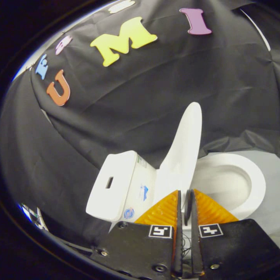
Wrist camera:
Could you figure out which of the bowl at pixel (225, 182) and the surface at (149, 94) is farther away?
the surface at (149, 94)
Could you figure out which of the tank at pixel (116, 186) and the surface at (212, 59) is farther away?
the surface at (212, 59)
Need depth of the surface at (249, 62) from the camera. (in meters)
0.38 meters
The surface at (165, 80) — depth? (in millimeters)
735 millimeters
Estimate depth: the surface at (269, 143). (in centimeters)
62 centimeters
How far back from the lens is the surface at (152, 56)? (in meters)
0.62 meters
